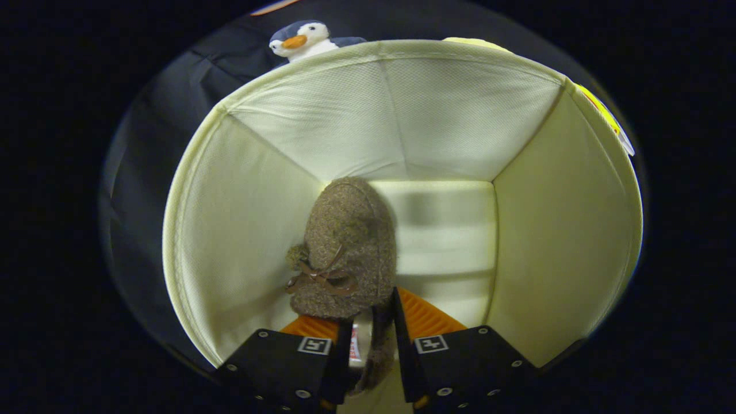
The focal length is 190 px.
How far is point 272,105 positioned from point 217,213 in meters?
0.075

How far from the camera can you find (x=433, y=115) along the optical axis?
3.32 inches

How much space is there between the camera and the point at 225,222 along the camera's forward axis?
86 mm

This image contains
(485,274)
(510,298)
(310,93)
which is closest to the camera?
(310,93)

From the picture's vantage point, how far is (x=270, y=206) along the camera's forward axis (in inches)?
4.92

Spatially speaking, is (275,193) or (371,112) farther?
(275,193)

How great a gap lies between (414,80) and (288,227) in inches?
5.81

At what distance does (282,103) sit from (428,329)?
152mm

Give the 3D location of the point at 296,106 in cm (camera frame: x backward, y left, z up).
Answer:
(-7.7, 4.0, 6.5)

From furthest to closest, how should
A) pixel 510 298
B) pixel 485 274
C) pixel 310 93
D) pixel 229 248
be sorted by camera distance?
pixel 485 274, pixel 510 298, pixel 229 248, pixel 310 93

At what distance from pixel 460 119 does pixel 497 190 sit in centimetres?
11.1

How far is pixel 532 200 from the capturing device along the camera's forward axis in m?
0.098

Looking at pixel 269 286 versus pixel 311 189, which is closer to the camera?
pixel 269 286

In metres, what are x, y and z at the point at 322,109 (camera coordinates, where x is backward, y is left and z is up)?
(-0.082, 0.027, 0.063)

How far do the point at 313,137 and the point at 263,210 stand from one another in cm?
6.8

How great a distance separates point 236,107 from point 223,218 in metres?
0.074

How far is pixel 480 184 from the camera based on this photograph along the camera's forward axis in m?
0.170

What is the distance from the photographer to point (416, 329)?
0.252 feet

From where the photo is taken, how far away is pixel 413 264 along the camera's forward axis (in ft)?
0.592

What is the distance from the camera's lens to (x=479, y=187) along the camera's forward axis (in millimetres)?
170

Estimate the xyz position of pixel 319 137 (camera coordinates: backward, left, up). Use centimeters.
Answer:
(-11.0, 3.5, 5.7)

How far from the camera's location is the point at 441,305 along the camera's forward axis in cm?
16.6
